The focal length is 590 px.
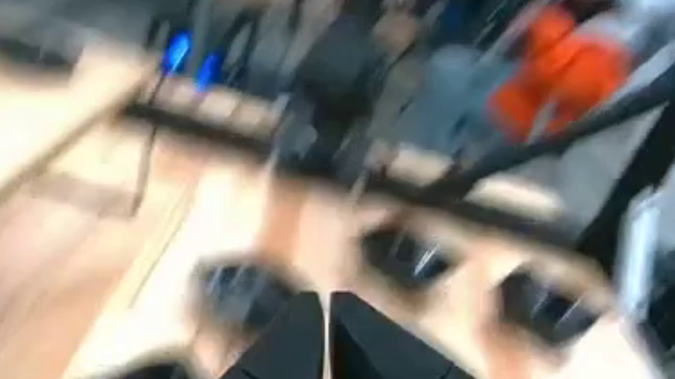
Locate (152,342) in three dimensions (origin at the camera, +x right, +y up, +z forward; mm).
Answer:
(-136, -112, 411)

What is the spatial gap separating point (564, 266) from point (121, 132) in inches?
21.95

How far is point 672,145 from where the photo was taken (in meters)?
0.682

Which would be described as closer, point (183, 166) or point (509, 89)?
point (183, 166)

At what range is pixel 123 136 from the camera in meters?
0.683

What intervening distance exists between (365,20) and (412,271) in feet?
0.889

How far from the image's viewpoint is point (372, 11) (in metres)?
0.635

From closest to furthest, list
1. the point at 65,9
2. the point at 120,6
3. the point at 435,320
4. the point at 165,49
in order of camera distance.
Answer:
the point at 435,320 → the point at 165,49 → the point at 65,9 → the point at 120,6

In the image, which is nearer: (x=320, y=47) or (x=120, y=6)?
(x=320, y=47)

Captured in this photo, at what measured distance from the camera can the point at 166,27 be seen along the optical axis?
97.19 inches

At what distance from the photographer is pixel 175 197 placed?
0.596 m

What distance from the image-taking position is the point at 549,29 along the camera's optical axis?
2.179 metres

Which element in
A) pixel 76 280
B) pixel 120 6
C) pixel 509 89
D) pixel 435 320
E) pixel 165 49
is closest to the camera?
pixel 76 280

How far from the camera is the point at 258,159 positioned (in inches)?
28.76

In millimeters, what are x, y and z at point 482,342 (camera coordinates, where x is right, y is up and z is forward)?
(131, -139, 541)

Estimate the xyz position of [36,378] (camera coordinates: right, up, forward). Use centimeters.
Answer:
(-19.2, -12.1, 35.0)

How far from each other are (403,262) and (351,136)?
191 mm

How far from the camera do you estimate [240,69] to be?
298.6 cm

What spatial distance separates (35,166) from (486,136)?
6.691ft

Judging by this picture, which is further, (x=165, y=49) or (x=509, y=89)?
(x=165, y=49)

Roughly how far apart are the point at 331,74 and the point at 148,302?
33.3 cm

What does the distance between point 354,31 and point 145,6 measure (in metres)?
3.991

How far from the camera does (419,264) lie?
59.5 cm
